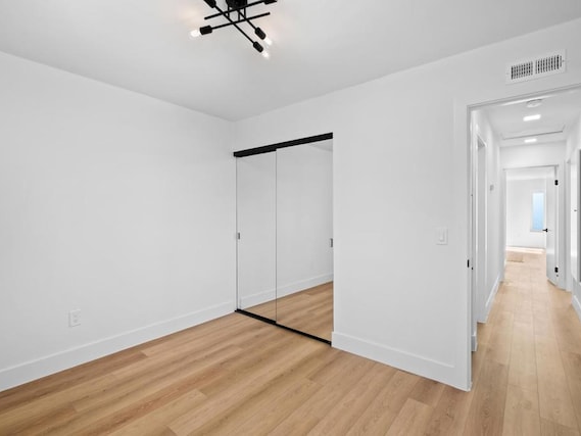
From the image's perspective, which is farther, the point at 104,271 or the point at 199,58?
the point at 104,271

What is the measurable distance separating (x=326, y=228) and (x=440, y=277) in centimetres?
127

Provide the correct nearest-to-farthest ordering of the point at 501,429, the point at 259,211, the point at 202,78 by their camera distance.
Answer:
the point at 501,429 < the point at 202,78 < the point at 259,211

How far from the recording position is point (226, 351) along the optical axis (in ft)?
9.63

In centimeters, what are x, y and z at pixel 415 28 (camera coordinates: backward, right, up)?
(-194, 83, 127)

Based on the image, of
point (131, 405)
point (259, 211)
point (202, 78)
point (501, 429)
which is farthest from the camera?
point (259, 211)

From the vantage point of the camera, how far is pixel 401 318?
8.34 ft

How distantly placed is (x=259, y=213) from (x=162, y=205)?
3.81 feet

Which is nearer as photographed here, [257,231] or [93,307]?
[93,307]

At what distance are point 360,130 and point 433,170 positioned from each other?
78 cm

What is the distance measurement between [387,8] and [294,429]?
2.66 meters

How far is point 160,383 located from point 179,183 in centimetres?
205

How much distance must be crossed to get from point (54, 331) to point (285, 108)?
309 cm

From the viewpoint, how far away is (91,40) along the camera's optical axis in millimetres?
2179

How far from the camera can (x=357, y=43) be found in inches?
84.1

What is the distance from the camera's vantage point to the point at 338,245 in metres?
2.96

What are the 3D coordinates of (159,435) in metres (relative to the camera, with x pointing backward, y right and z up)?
(-1.85, -0.80, -1.34)

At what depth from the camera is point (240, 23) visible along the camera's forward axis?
6.36ft

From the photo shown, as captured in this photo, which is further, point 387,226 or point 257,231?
point 257,231

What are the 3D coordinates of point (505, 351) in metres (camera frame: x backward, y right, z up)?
(-2.80, 2.10, -1.30)

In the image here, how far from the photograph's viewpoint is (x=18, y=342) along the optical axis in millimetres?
2435

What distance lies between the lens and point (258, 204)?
390 centimetres

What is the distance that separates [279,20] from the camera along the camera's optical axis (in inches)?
74.4
